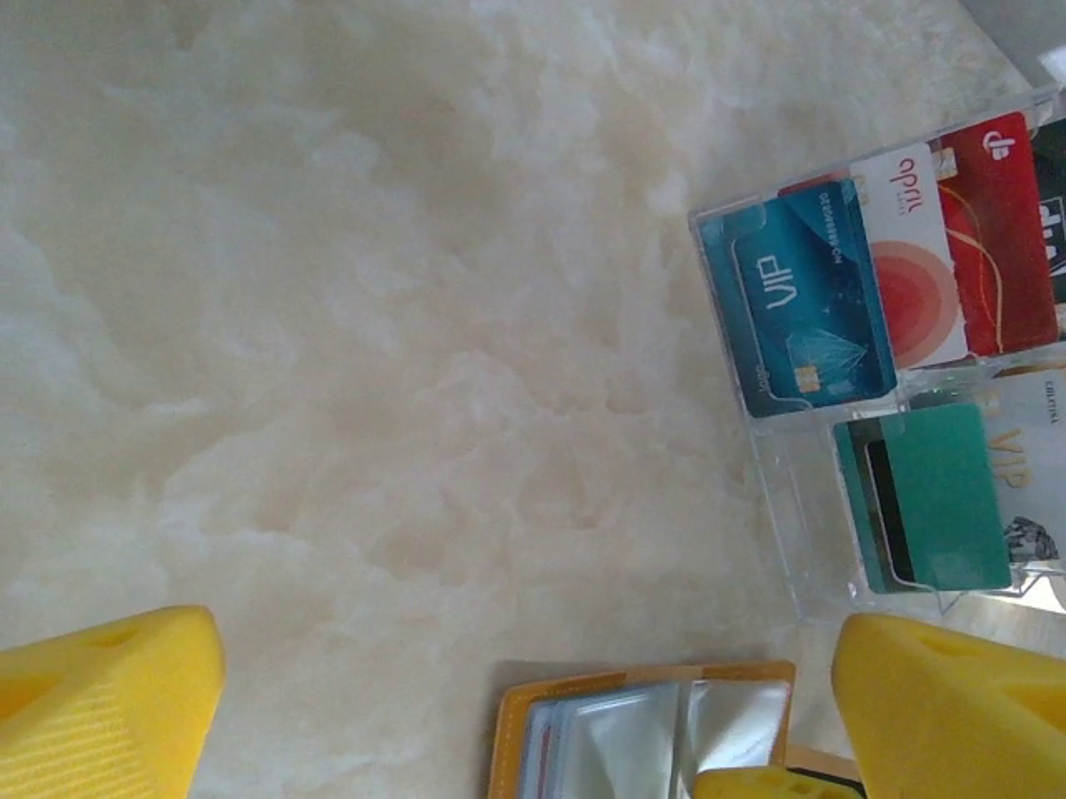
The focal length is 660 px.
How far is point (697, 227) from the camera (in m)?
0.27
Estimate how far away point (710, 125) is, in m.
0.28
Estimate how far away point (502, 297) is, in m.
0.22
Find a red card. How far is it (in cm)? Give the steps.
Pixel: (990, 200)
Edge pixels: (978, 126), (1015, 349)
Size in pixels = sqrt((1015 - 978)^2 + (349 - 126)^2) = 226 px
Real size: about 8.8 cm
Distance = focal length * real size / size in pixels = 660 * 8.8 / 226 = 25.7 cm
